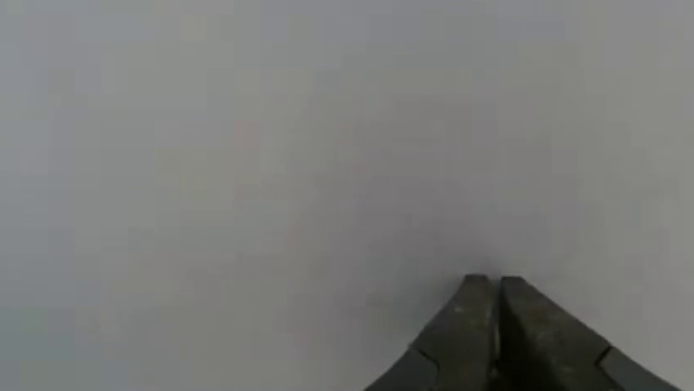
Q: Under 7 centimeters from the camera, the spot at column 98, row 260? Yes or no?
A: No.
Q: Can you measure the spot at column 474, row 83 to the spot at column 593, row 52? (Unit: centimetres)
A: ~2.5 centimeters.
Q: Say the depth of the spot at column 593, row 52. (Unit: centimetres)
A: ~10.3 centimeters.
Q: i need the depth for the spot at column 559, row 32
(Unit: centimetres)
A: ~10.3 centimeters.
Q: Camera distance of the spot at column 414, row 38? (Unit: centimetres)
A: ~10.4 centimeters.
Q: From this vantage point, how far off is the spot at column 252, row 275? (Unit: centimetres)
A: ~10.7 centimeters.
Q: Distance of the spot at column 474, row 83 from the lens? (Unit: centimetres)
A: ~10.4 centimeters.
